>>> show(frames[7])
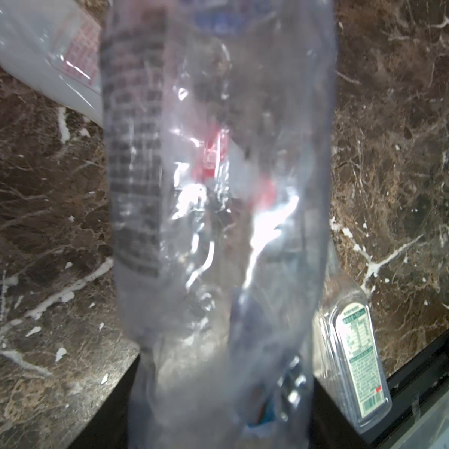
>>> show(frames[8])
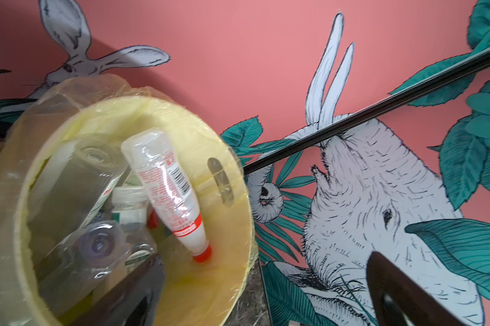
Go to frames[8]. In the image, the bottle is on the left.
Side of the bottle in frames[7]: right.
